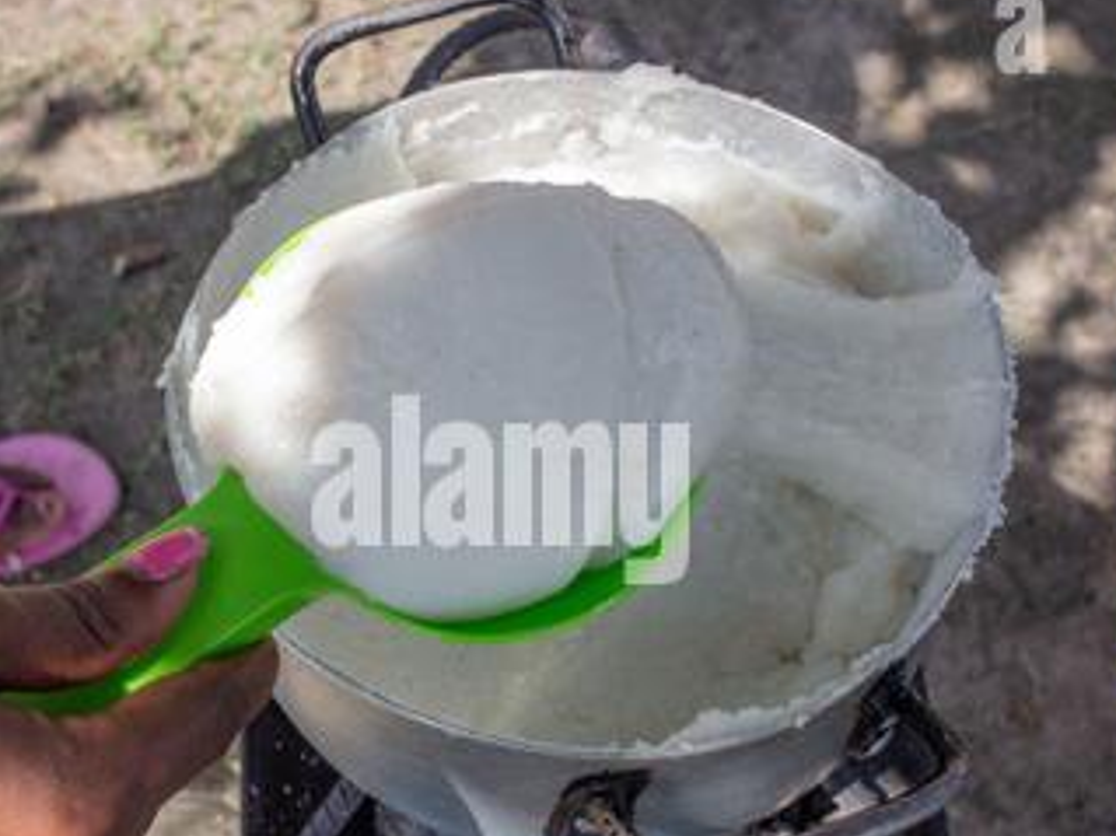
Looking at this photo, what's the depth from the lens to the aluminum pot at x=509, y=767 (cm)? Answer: 77.1 centimetres
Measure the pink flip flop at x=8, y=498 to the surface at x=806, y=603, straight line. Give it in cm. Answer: 59.0 centimetres
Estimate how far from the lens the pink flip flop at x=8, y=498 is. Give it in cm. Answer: 130.6 centimetres
